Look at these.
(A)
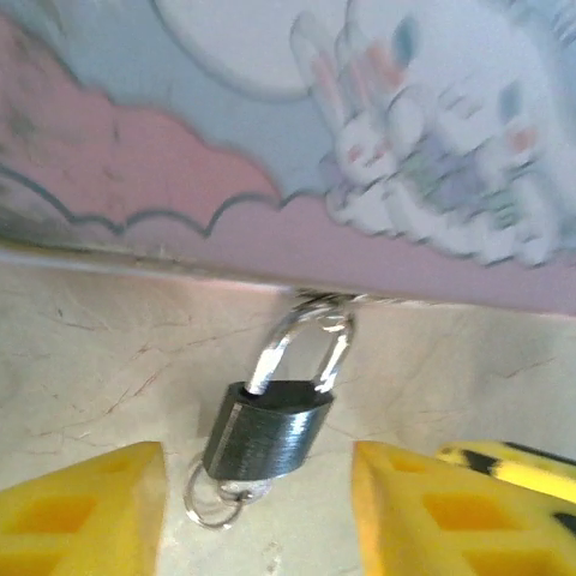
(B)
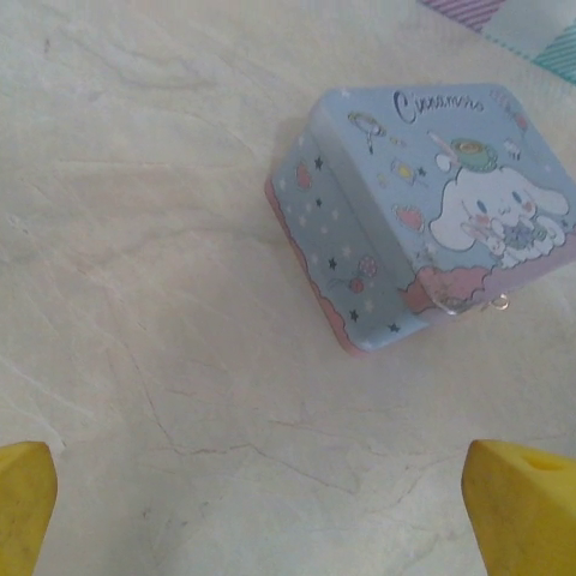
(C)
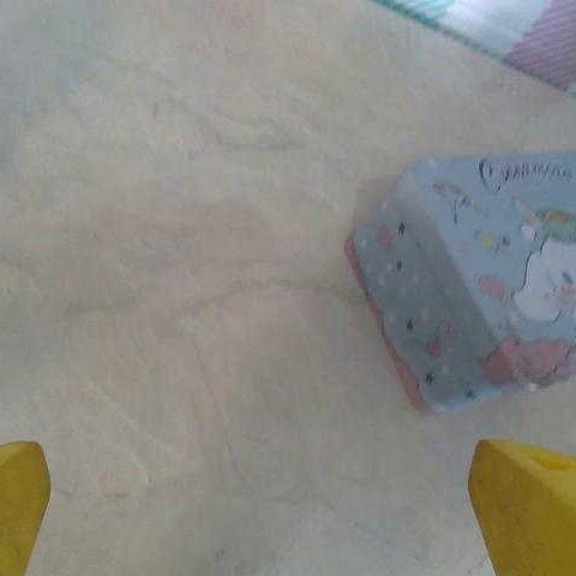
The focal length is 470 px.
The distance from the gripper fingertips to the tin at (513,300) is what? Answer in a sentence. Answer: The fingertips are 18 centimeters from the tin at (513,300).
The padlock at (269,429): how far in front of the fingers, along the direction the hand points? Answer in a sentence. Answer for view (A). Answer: The padlock at (269,429) is 3 centimeters ahead.
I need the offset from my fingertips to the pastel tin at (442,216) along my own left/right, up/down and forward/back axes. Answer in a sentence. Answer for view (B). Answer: The pastel tin at (442,216) is 9 centimeters to the right, 0 centimeters up and 16 centimeters forward.
